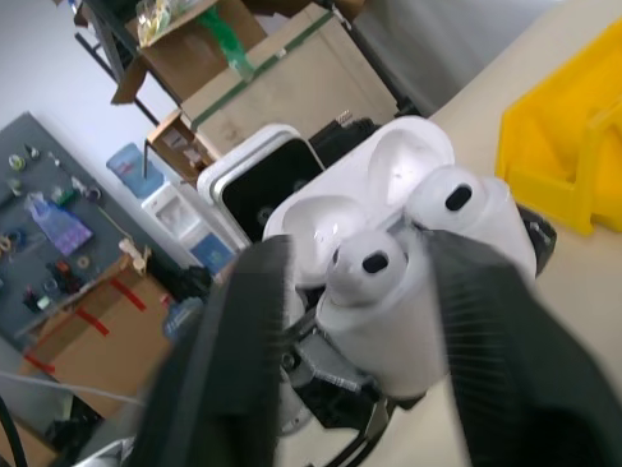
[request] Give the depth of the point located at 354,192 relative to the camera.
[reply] 15.1 centimeters
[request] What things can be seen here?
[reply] Dark gripper fingers, white rounded objects with black oval spots, a yellow bin, cardboard boxes, a water dispenser and a board of hanging items.
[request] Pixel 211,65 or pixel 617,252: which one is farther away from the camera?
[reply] pixel 211,65
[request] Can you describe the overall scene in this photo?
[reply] The view is tilted and looks past two dark, blurry gripper fingers at white rounded objects on a pale tabletop. A yellow plastic bin sits to the right. Behind are cardboard boxes, a water dispenser and a dark board with small items hanging on it.
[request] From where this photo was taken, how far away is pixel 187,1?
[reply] 94.4 centimeters
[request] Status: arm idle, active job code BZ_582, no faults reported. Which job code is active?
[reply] BZ_582
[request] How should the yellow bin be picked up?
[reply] Grip one of its walls firmly and keep it level in case there is something inside.
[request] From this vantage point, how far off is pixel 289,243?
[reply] 9.3 centimeters
